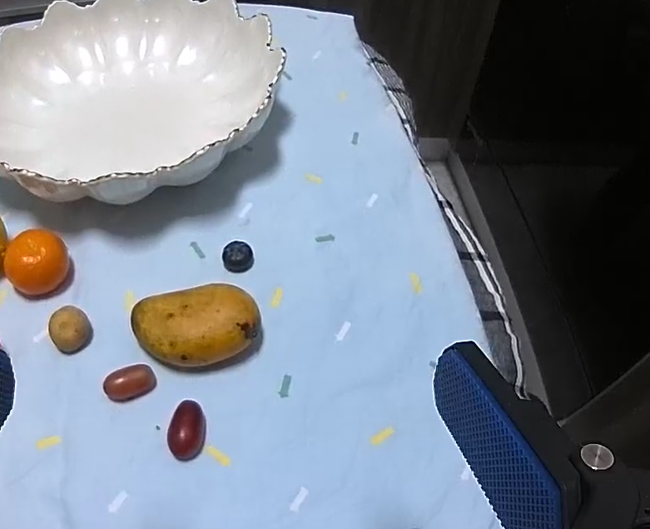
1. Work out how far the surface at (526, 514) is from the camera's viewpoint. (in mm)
Its depth is about 77 mm.
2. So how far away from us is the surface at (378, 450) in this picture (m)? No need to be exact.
I'd estimate 0.28 m.
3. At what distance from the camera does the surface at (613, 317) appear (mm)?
Estimated at 625 mm.
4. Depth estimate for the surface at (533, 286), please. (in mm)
825 mm, roughly.
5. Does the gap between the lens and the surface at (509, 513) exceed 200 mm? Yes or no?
No
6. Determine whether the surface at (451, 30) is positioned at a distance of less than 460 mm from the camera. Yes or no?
No
